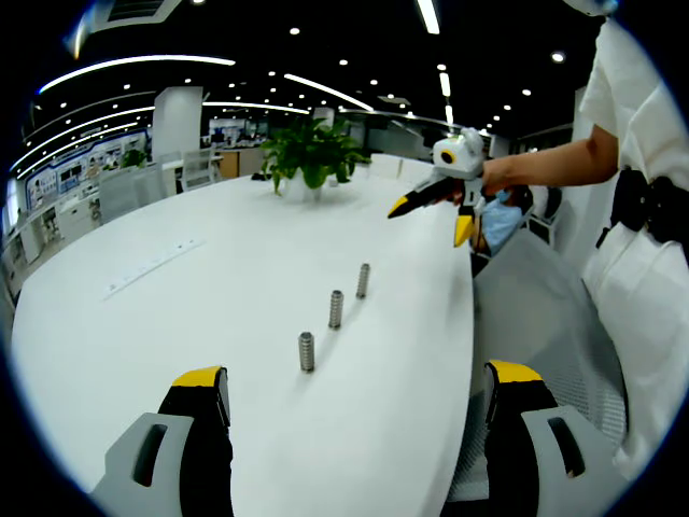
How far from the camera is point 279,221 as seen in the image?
60.4 cm

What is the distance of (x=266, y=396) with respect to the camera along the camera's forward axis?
197 millimetres

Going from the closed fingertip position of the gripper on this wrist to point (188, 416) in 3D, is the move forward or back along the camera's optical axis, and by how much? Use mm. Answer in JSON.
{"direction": "back", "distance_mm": 65}

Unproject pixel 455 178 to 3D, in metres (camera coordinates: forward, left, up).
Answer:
(0.349, -0.179, 0.146)

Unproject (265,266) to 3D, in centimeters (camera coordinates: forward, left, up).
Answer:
(40.6, 16.4, -0.8)

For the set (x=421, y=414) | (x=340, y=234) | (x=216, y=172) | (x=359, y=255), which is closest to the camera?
(x=421, y=414)

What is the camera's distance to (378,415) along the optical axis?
7.71 inches

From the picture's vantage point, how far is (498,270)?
38.6 centimetres

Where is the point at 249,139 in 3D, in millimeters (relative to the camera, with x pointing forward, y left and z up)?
(5311, 2943, 3482)

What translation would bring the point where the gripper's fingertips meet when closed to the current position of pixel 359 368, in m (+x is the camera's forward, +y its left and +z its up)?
(0.131, -0.004, -0.066)

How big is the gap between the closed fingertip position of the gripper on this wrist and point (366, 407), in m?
0.13

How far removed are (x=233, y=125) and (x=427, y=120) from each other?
536.3 cm

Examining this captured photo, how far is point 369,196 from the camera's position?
3.102 feet

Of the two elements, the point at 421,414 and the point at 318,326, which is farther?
the point at 318,326

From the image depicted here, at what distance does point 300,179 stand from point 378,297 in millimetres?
543

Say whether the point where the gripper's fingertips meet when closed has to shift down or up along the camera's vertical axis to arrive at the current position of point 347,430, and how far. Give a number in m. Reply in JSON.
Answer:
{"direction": "down", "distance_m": 0.105}

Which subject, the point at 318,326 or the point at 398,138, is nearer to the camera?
the point at 318,326

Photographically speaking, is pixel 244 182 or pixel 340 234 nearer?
pixel 340 234

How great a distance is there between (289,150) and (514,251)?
0.69m

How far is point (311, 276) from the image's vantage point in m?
0.40

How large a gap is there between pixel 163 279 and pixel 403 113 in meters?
6.49

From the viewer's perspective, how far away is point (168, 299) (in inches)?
11.13

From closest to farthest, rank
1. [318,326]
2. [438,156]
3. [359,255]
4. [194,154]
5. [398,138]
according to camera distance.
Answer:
[318,326] → [438,156] → [359,255] → [194,154] → [398,138]

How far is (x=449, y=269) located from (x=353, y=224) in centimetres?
29.5

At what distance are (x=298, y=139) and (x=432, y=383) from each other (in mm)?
737

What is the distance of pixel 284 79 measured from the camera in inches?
157.37

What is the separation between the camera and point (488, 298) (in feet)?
1.23
